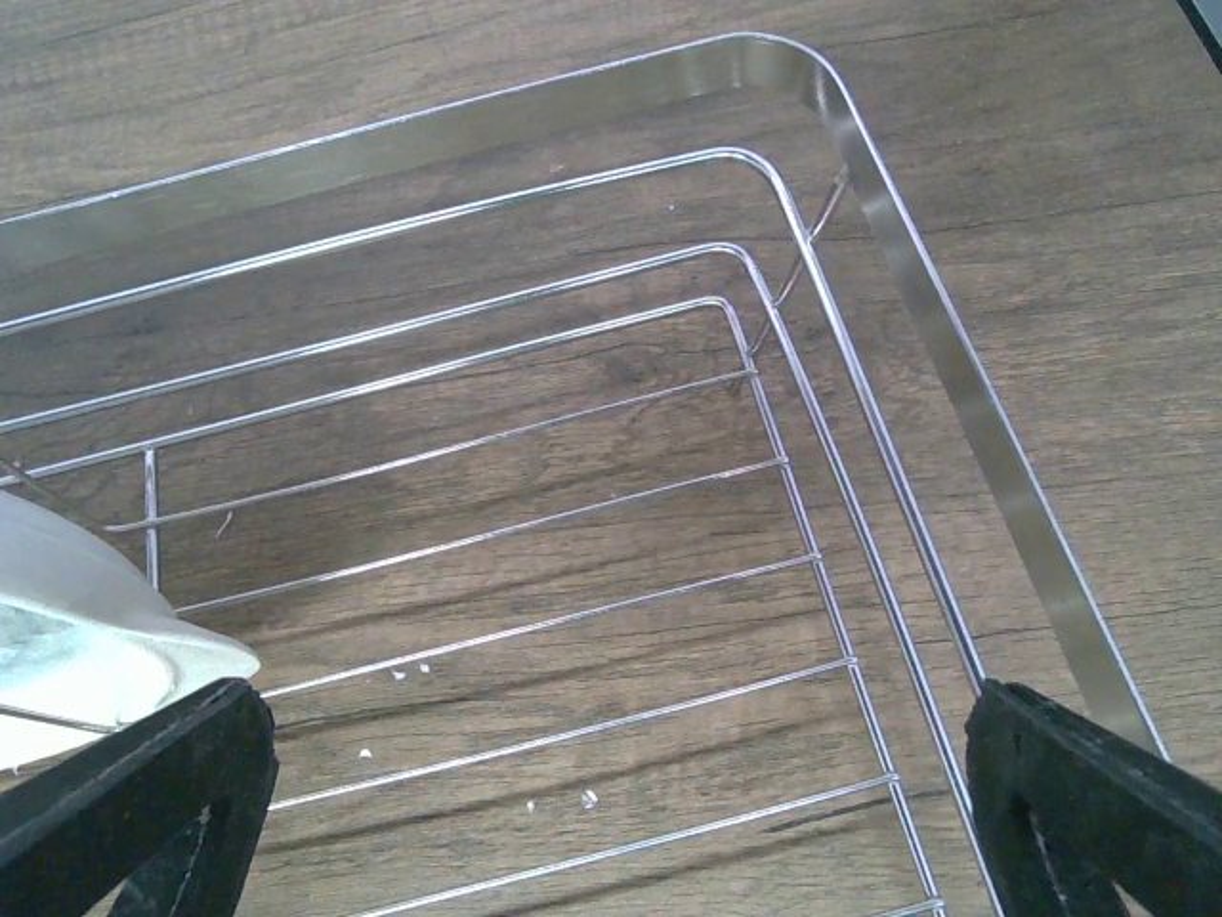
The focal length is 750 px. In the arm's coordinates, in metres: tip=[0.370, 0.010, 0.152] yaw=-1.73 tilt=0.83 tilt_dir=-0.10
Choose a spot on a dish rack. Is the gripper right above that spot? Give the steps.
Dish rack: pixel (510, 520)
Going straight down, the gripper lands at: (652, 749)
Error right in the picture ≈ -0.046 m
Error up in the picture ≈ 0.072 m
Picture right, in the arm's axes = (cos(yaw), sin(yaw)) = (cos(-1.73), sin(-1.73)) = (-0.159, -0.987)
Picture up, in the arm's axes = (-sin(yaw), cos(yaw)) = (0.987, -0.159)
Move = error right × picture right + error up × picture up = -0.046 × (-0.159, -0.987) + 0.072 × (0.987, -0.159) = (0.078, 0.034) m
New position = tip + move = (0.370, 0.010) + (0.078, 0.034) = (0.448, 0.044) m
Length of the move = √(0.078² + 0.034²) = 0.085 m
Lined up (within 0.02 m)? 0.085 ≥ 0.02, so no
